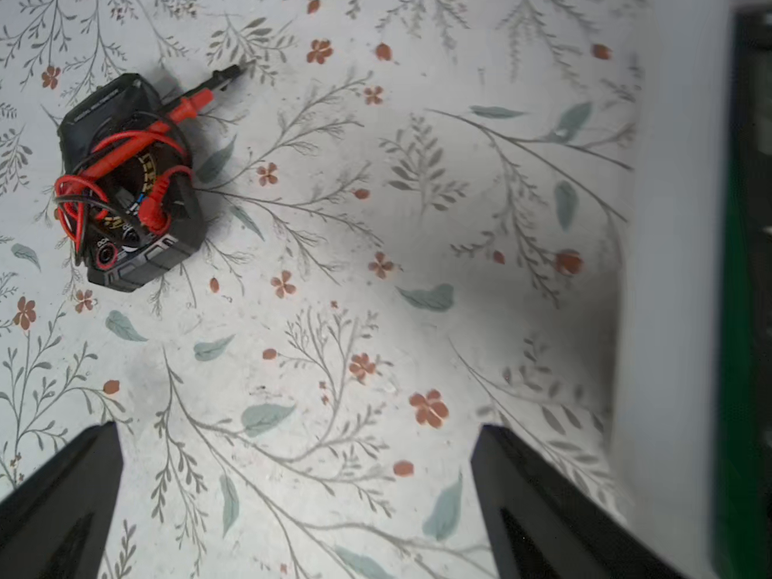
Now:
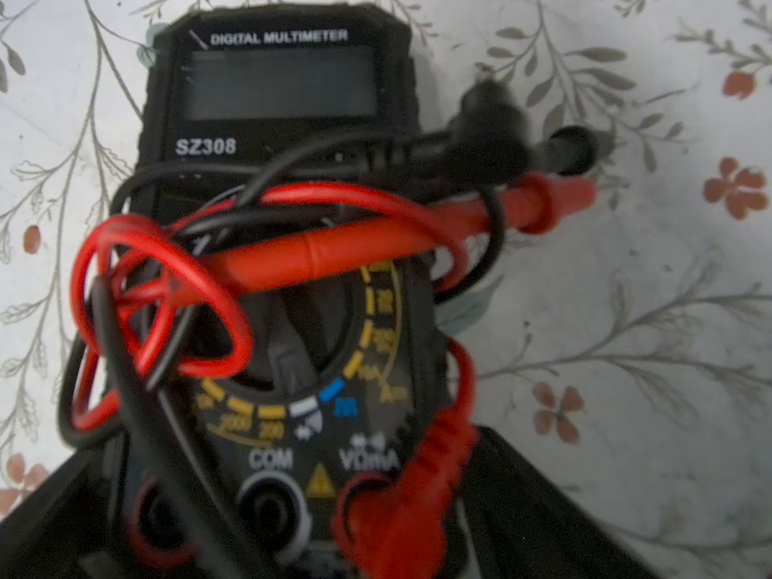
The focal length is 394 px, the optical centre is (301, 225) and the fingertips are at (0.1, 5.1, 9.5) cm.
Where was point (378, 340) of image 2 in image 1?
[150, 176]
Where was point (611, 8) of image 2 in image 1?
[255, 0]
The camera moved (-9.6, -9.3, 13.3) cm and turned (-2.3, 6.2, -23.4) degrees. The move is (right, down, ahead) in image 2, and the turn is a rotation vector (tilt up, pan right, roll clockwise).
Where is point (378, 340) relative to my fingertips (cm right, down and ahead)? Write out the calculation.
Same point in image 1: (150, 176)
Lens distortion: small, but non-square pixels can throw off triangulation
Depth ≈ 7.6 cm
Right of the camera = (x - centre x) · depth / focal length = (378 - 301) · 7.6 / 394 = 1.5 cm
Down from the camera = (y - centre y) · depth / focal length = (340 - 225) · 7.6 / 394 = 2.2 cm
From the fingertips = (right, down, depth) - fingertips = (1.5, 2.2, 7.6) - (0.1, 5.1, 9.5) = (1.4, -2.9, -1.9) cm
If I closed now, would that point be between the fingertips? no
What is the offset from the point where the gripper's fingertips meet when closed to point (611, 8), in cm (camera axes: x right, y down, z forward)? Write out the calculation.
Same point in image 1: (255, 0)
Lens distortion: small
With the camera's turn undone = (255, 0) rotated by (2.3, -6.2, 23.4) degrees = (311, -31)
Shift in x = 311 - 611 = -300 px
Pixels from centre = 311 - 301 = 10 px
Depth = (focal length · move right - pixels from centre · move ahead) / shift = (394 · (-9.6) - 10 · 13.3) / (-300) = (-3782.4 - 133) / (-300) = -3915.4 / (-300) = 13.1 cm
Right of the camera ≈ 10.4 cm
Down from the camera ≈ -6.8 cm
From the fingertips = (right, down, depth) - fingertips = (10.4, -6.8, 13.1) - (0.1, 5.1, 9.5) = (10.3, -11.9, 3.6) cm
If I closed now, would that point be between the fingertips? no
